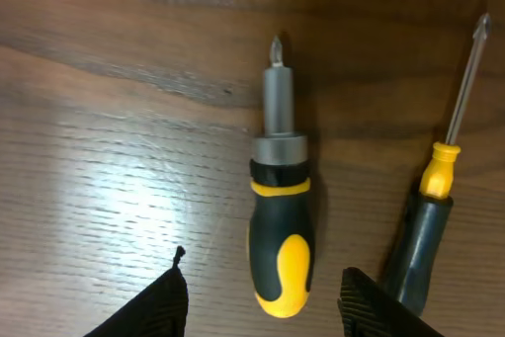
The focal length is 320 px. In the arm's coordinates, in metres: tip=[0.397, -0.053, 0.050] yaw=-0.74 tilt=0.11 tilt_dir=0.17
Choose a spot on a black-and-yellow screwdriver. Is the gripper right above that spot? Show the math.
Black-and-yellow screwdriver: at (281, 241)
Spot straight below the gripper: (255, 229)
Offset right in the picture ≈ 0.010 m
Offset up in the picture ≈ -0.004 m
Picture right, in the arm's axes = (cos(yaw), sin(yaw)) = (cos(-0.74), sin(-0.74)) = (0.738, -0.674)
Picture up, in the arm's axes = (-sin(yaw), cos(yaw)) = (0.674, 0.738)
Move = offset right * picture right + offset up * picture up = 0.010 * (0.738, -0.674) + (-0.004) * (0.674, 0.738) = (0.005, -0.010) m
Goal = tip + move = (0.397, -0.053) + (0.005, -0.010) = (0.402, -0.063) m
Length of the move = sqrt(0.005^2 + (-0.010)^2) = 0.011 m
Lined up (within 0.02 m)? 0.011 < 0.02, so yes
